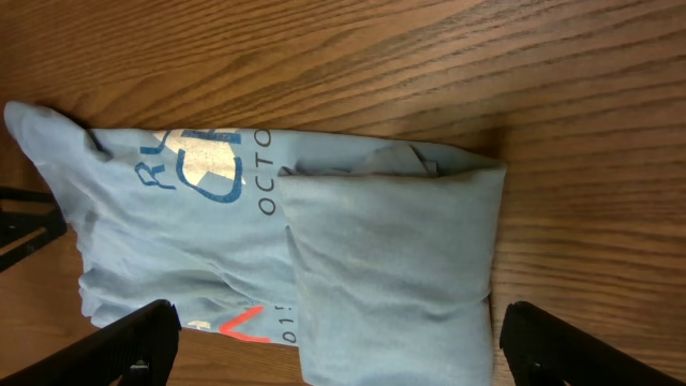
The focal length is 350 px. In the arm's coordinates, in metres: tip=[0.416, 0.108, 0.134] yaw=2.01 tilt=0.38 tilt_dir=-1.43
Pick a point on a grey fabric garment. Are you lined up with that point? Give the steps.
Grey fabric garment: pixel (325, 257)
Going straight down, the gripper lands at: (408, 203)
Error right in the picture ≈ -0.048 m
Error up in the picture ≈ -0.041 m
Picture right, in the arm's axes = (cos(yaw), sin(yaw)) = (cos(2.01), sin(2.01)) = (-0.425, 0.905)
Picture up, in the arm's axes = (-sin(yaw), cos(yaw)) = (-0.905, -0.425)
Move = error right × picture right + error up × picture up = -0.048 × (-0.425, 0.905) + (-0.041) × (-0.905, -0.425) = (0.058, -0.026) m
Goal = tip + move = (0.416, 0.108) + (0.058, -0.026) = (0.474, 0.082) m
Length of the move = √(0.058² + (-0.026)²) = 0.064 m
Lined up (within 0.02 m)? 0.064 ≥ 0.02, so no
